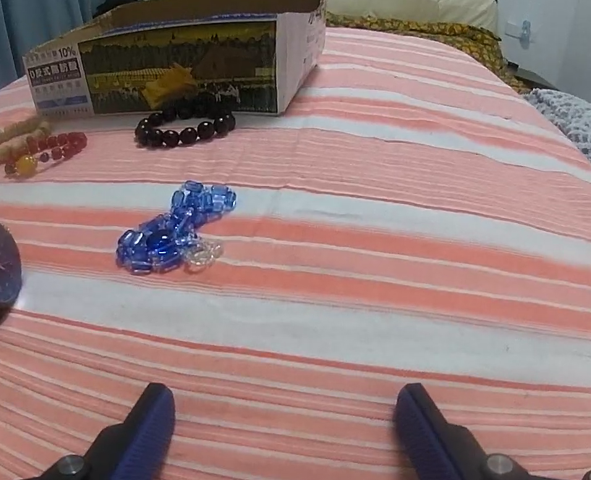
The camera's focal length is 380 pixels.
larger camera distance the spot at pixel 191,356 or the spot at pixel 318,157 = spot at pixel 318,157
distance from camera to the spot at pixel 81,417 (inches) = 4.1
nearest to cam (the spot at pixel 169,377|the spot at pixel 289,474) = spot at pixel 289,474
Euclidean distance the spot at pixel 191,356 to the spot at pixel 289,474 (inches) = 2.2
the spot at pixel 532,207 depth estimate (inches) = 8.4
